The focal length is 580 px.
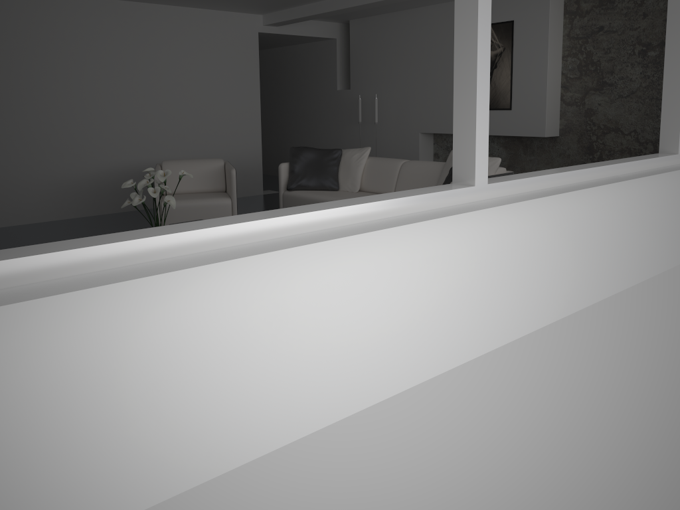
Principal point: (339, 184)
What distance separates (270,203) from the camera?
758 cm

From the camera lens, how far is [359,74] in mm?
8632

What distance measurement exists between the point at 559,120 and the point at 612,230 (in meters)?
3.13

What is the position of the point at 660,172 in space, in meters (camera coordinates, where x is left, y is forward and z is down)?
(-1.68, 3.07, -0.06)

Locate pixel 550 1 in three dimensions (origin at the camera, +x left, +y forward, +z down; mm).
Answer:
(-2239, 6230, -1952)

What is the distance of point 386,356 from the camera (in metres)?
2.47

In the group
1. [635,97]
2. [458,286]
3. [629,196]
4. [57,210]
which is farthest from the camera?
[57,210]

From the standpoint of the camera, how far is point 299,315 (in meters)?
2.15

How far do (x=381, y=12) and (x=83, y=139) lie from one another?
4188 mm

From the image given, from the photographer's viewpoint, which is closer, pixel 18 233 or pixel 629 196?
pixel 629 196

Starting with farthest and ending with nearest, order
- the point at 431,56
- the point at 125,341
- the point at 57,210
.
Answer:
the point at 431,56 → the point at 57,210 → the point at 125,341

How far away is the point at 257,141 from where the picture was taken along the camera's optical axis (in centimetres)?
822

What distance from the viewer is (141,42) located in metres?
7.04

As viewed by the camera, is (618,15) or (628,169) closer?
(628,169)

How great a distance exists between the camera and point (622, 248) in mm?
3826

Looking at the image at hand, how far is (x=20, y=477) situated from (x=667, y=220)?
4.25 m

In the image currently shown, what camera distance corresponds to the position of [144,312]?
5.79ft

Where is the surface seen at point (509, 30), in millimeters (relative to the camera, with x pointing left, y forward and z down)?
(-1919, 6640, -1748)

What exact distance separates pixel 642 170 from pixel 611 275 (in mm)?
890

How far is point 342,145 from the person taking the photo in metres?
9.09

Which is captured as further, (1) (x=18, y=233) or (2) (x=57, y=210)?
(2) (x=57, y=210)

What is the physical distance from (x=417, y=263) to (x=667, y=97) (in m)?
2.06

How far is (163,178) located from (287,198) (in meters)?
1.96
